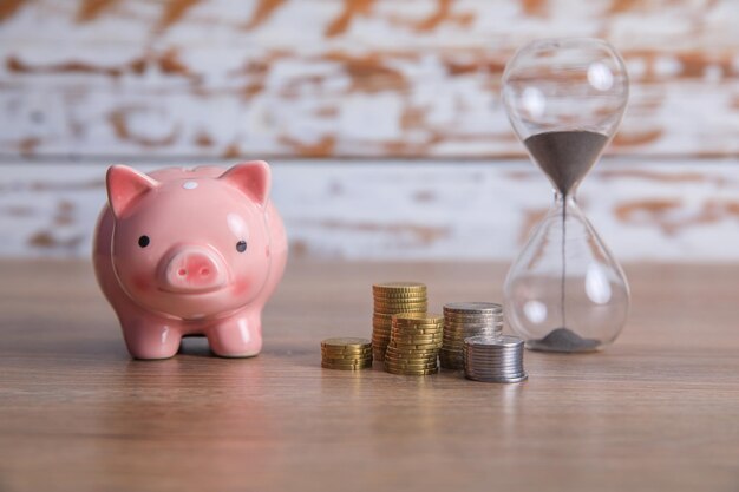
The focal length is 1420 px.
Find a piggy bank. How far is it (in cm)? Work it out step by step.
Location: (190, 256)
Edge pixels: (171, 355), (202, 166)
Span in pixels = √((202 - 171)² + (355 - 166)²) = 192 px
True span ≈ 7.4 cm
Distance from the camera = focal length · true span / span in pixels = 1420 · 7.4 / 192 = 54.7 cm
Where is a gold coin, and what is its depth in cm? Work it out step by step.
Location: (398, 286)
Edge pixels: (372, 287), (425, 286)
Span in pixels = √((425 - 372)² + (287 - 286)²) = 53 px
True span ≈ 2.1 cm
Distance from the camera = focal length · true span / span in pixels = 1420 · 2.1 / 53 = 56.3 cm
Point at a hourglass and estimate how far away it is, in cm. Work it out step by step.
Location: (564, 149)
Edge pixels: (564, 40), (567, 349)
Span in pixels = √((567 - 564)² + (349 - 40)²) = 309 px
True span ≈ 12.7 cm
Distance from the camera = focal length · true span / span in pixels = 1420 · 12.7 / 309 = 58.4 cm
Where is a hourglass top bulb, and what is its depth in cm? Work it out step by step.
Location: (566, 104)
Edge pixels: (562, 194), (568, 38)
Span in pixels = √((568 - 562)² + (194 - 38)²) = 156 px
True span ≈ 6.4 cm
Distance from the camera = focal length · true span / span in pixels = 1420 · 6.4 / 156 = 58.3 cm
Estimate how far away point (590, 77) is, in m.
0.58
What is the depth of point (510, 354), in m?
0.52
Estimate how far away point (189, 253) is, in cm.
53.1
